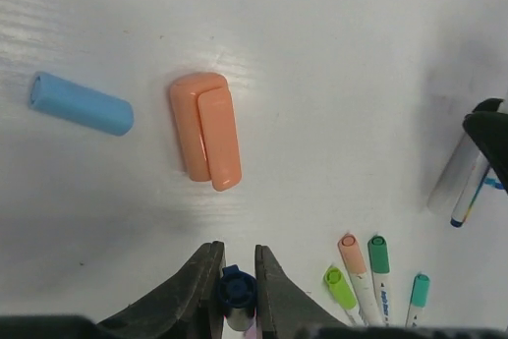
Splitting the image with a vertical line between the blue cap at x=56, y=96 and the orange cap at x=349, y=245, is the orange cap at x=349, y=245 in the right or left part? right
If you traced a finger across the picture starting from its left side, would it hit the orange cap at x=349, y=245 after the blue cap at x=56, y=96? yes
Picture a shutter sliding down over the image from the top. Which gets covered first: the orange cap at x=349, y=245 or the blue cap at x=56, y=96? the blue cap
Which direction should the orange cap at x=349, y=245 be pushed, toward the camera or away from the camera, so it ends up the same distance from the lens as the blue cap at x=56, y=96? toward the camera
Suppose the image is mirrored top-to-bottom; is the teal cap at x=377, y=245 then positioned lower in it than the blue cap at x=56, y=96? no
